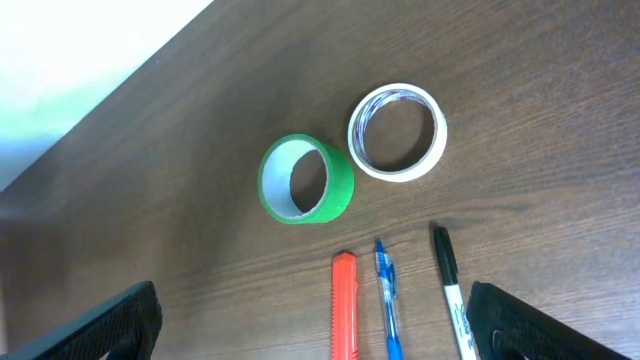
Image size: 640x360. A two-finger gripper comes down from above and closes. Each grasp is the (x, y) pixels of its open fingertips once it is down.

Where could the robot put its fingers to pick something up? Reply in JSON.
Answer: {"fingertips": [[299, 232], [304, 204]]}

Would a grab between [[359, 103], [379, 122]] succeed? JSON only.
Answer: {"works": true}

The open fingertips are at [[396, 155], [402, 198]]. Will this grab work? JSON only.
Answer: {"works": true}

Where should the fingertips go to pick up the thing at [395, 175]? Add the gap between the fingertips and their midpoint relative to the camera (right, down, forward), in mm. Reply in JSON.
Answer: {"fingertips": [[403, 109], [412, 79]], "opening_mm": 31, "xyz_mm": [89, -82, 318]}

